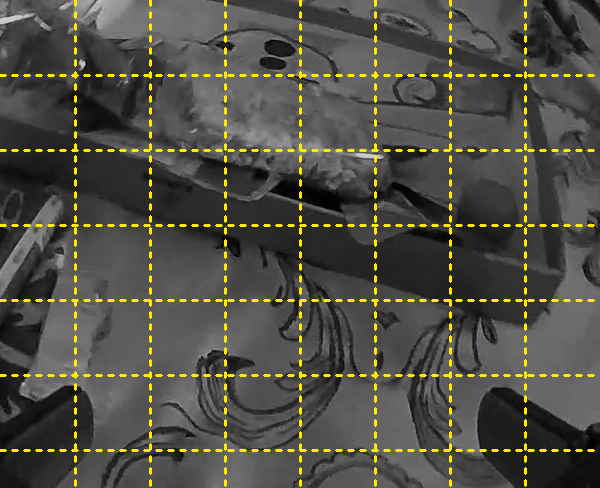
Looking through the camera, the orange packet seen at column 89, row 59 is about 27.5cm away.
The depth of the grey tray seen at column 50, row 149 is 27.3cm.
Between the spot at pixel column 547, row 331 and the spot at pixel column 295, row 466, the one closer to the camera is the spot at pixel column 295, row 466.
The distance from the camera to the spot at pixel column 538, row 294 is 26.2cm.
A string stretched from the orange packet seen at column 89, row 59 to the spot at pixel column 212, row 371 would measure 16.1cm.
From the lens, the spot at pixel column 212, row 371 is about 24.5cm away.
